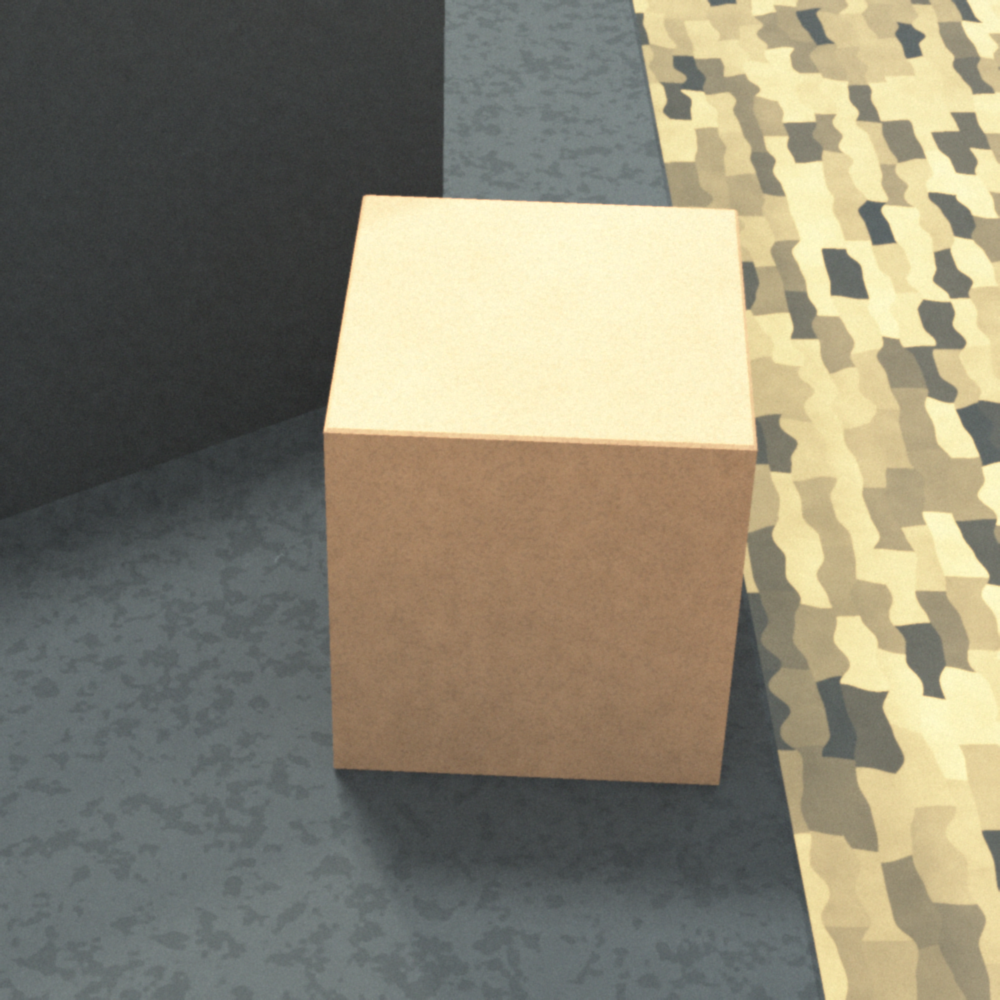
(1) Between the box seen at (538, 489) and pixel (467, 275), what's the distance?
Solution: The estimated distance from pixel (467, 275) to the box seen at (538, 489) is 0.066 m.
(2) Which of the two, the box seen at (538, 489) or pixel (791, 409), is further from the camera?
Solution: Between the box seen at (538, 489) and pixel (791, 409), the one lying at greater depth is pixel (791, 409).
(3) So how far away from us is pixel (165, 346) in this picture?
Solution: From the viewpoint of this photo, pixel (165, 346) is 0.610 m away.
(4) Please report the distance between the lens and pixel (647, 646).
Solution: Pixel (647, 646) sits 0.512 m from the camera.
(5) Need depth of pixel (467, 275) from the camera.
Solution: Measured from the camera, pixel (467, 275) is 0.526 m away.
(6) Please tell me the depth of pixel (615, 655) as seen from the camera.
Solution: Pixel (615, 655) is at a depth of 0.514 m.
